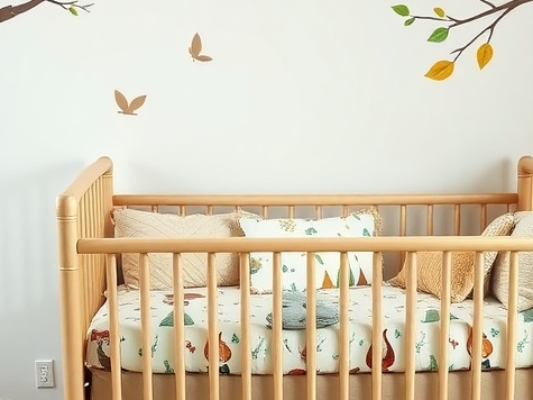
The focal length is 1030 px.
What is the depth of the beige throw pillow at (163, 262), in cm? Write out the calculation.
Edges: (113, 228), (242, 235)
True size ≈ 35.7 cm
Size in pixels = sqrt((242 - 113)^2 + (235 - 228)^2) = 129 px
Distance = focal length * true size / size in pixels = 1030 * 35.7 / 129 = 285.0 cm
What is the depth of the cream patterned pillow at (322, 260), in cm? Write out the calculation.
Edges: (240, 227), (380, 222)
True size ≈ 39.5 cm
Size in pixels = sqrt((380 - 240)^2 + (227 - 222)^2) = 140 px
Distance = focal length * true size / size in pixels = 1030 * 39.5 / 140 = 290.6 cm
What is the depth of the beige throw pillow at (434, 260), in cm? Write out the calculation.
Edges: (391, 281), (514, 226)
True size ≈ 35.3 cm
Size in pixels = sqrt((514 - 391)^2 + (281 - 226)^2) = 135 px
Distance = focal length * true size / size in pixels = 1030 * 35.3 / 135 = 269.3 cm
